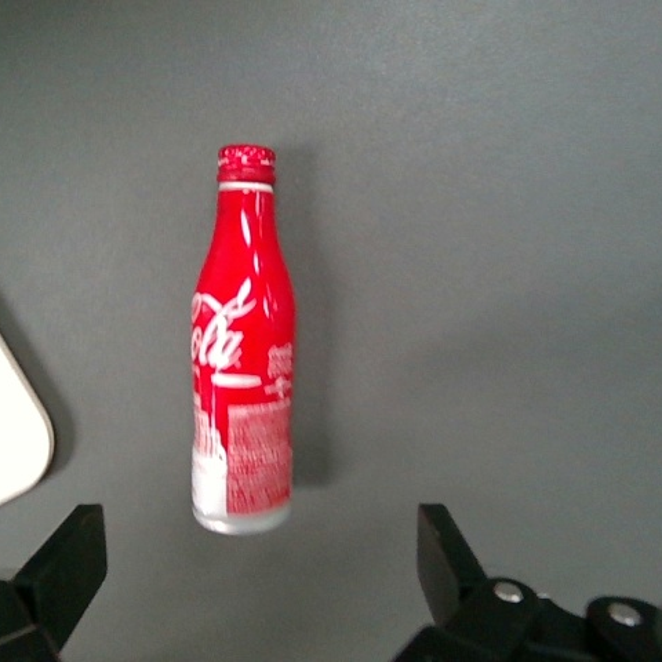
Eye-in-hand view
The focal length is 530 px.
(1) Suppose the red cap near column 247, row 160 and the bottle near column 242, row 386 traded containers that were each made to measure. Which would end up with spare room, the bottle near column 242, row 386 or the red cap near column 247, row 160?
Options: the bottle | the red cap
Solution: the red cap
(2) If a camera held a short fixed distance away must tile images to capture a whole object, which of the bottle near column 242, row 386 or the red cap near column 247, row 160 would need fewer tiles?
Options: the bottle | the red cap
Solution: the red cap
